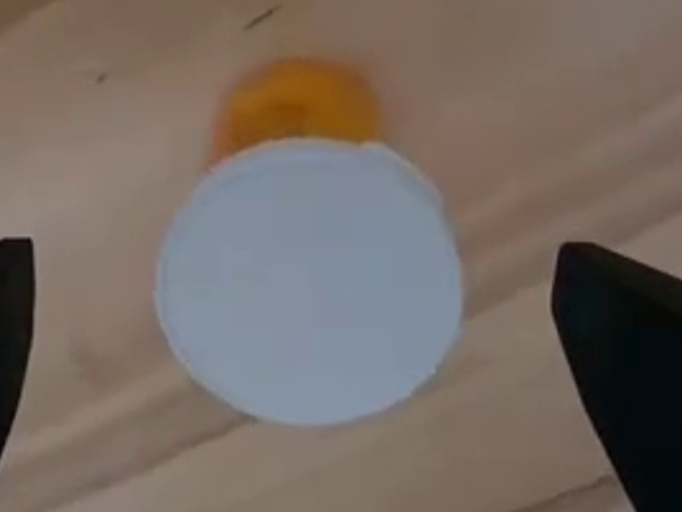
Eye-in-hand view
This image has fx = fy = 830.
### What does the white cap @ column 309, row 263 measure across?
That'd be about 42 mm.

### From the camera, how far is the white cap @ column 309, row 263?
113 mm or so.

